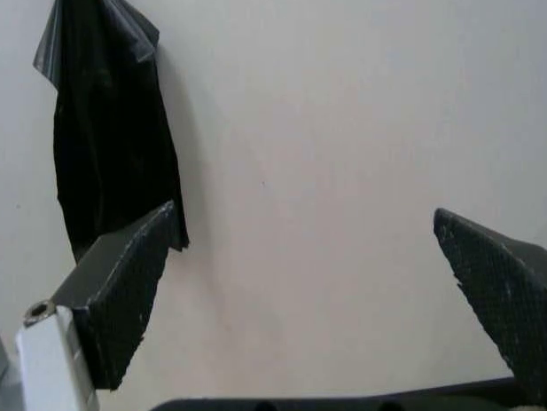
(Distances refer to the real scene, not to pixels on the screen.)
- The spot at column 49, row 169 and the spot at column 95, row 66: distance? Roughly is fine.
- 22 centimeters
- How far into the scene is the spot at column 49, row 169, counting from the camera? Roughly is fine.
- 54 centimeters
- Distance of the spot at column 333, row 64 from the lens? Roughly is fine.
- 46 centimeters
- Measured from the camera, is the spot at column 280, row 46 farther than the spot at column 230, row 275?
- no
- What's the distance to the spot at column 95, row 66 from the camera position? Roughly is fine.
- 42 centimeters
